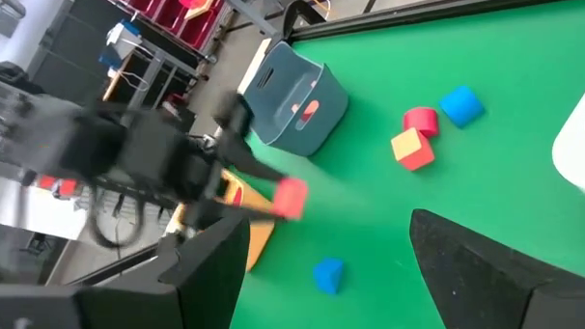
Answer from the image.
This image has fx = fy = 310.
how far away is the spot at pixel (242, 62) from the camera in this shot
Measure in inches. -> 127.3in or so.
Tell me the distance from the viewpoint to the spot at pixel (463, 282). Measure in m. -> The depth is 0.075m.
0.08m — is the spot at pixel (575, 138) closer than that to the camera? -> no
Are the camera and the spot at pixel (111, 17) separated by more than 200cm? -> yes
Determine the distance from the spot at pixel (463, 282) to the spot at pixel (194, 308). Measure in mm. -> roughly 63mm
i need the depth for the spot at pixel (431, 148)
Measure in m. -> Somewhere near 0.335m.
